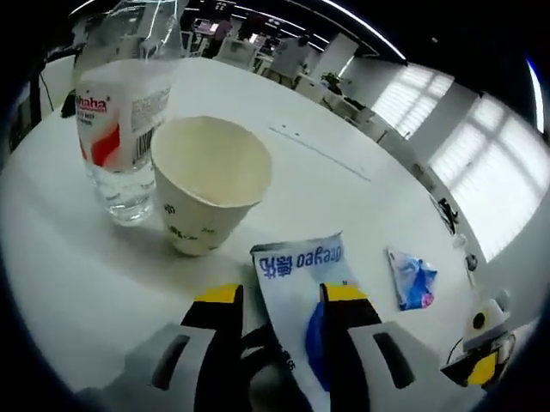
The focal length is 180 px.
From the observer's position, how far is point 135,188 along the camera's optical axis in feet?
0.27

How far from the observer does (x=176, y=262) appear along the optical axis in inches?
4.45

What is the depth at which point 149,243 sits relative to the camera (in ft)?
0.36

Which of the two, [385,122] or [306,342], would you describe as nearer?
[306,342]

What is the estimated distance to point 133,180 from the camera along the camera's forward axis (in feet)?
0.26

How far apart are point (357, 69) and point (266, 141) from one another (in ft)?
21.48

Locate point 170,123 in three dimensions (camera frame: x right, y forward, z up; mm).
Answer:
(-61, 79, 45)

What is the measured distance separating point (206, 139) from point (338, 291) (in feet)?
0.40

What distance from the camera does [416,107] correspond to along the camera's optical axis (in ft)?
7.76

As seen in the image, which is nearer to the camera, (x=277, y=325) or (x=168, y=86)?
(x=168, y=86)

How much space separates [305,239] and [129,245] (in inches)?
6.57

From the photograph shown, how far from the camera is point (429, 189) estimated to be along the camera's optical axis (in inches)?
73.31

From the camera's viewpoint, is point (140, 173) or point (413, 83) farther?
point (413, 83)

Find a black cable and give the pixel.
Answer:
(258, 343)

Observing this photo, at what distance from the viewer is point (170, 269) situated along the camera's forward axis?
0.11m

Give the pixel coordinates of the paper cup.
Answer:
(209, 184)

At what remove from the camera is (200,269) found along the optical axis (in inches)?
4.72

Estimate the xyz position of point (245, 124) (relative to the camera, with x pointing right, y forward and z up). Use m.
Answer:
(-0.063, 0.294, 0.143)

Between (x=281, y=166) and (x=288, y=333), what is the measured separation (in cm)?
21.0
